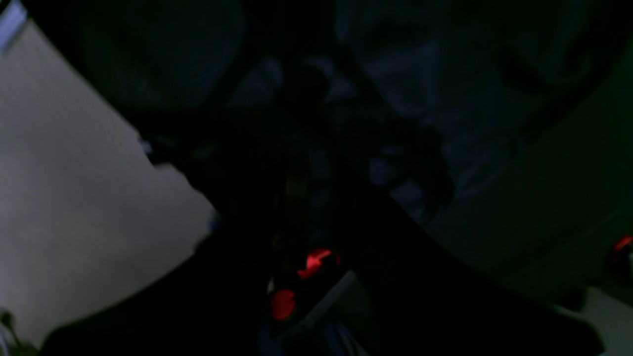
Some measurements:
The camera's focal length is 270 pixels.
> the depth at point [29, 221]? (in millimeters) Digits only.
141
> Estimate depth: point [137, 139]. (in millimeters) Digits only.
132
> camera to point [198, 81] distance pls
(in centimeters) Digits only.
12.3
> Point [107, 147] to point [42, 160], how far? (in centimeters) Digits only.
2.8
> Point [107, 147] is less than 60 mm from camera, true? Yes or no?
no
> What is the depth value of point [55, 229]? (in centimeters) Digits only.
14.7
